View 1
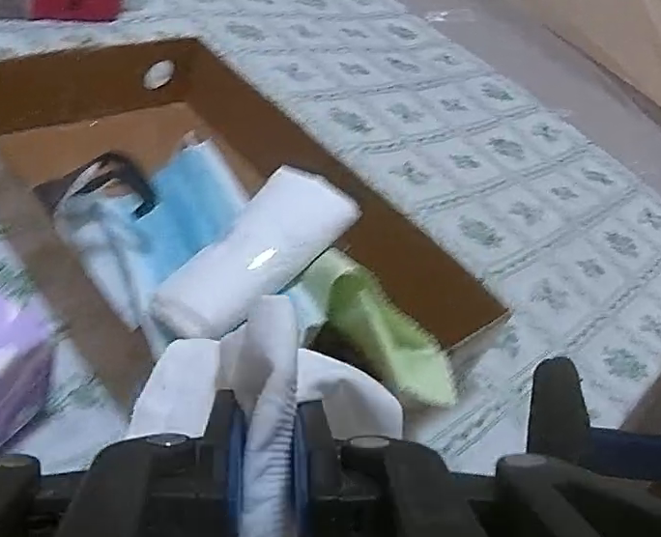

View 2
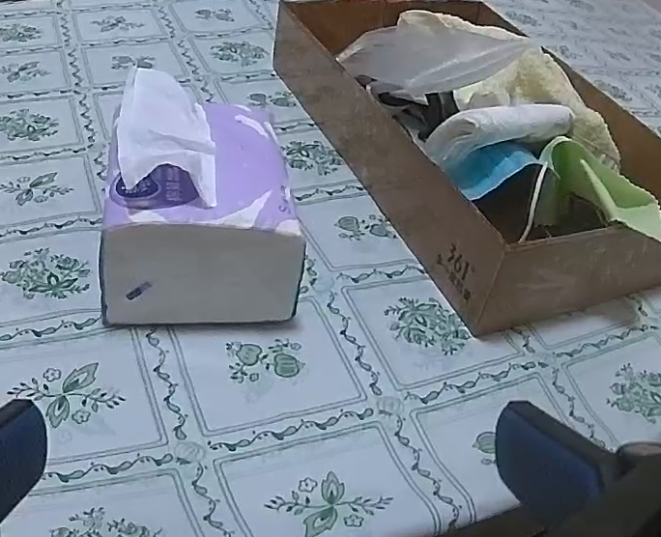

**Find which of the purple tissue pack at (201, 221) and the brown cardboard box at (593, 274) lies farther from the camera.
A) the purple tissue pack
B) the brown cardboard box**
B

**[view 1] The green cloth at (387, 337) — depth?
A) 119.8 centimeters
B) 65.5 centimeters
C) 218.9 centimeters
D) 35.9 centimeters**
D

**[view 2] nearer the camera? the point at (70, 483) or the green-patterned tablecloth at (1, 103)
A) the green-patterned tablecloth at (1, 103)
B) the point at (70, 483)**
B

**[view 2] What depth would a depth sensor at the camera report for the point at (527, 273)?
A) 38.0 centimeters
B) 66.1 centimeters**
A

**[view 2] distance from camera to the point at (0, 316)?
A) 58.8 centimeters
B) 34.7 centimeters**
B

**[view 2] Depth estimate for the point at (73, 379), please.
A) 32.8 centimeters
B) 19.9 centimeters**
A

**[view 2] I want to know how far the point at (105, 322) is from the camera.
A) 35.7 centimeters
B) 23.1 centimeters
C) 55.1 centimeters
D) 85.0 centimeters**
A

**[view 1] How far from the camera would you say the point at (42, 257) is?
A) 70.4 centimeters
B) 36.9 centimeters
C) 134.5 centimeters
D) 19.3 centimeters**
B

